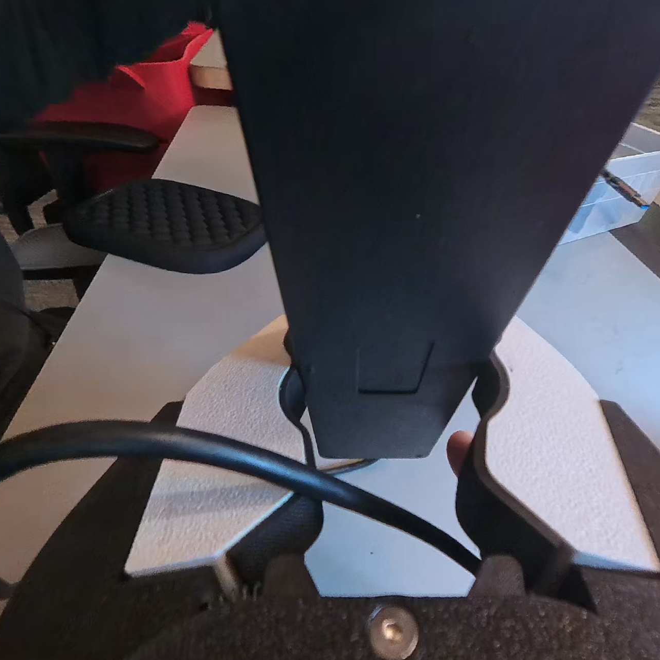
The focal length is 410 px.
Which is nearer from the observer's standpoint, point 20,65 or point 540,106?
point 540,106

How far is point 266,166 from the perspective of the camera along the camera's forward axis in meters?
0.058

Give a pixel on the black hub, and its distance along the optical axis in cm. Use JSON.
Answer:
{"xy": [408, 171], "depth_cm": 5.6}

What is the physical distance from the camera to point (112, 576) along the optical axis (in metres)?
0.064

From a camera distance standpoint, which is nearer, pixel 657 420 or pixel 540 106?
pixel 540 106

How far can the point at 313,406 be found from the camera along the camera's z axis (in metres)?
0.115

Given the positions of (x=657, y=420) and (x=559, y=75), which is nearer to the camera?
(x=559, y=75)

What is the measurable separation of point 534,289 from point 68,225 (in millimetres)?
444

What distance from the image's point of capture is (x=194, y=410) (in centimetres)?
9.3

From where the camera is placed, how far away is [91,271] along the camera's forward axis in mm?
495

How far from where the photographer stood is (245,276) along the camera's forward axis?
0.392m

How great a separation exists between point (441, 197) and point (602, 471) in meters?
0.056

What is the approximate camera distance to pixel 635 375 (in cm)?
29.6

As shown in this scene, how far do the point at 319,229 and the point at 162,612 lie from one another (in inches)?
2.27

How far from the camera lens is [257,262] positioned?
0.410 metres

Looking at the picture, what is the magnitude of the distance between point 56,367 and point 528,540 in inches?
12.78

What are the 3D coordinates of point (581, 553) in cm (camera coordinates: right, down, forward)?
(3.8, 3.4, 5.5)

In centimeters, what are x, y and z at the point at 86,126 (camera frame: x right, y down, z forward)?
(-40.0, -34.4, 79.4)
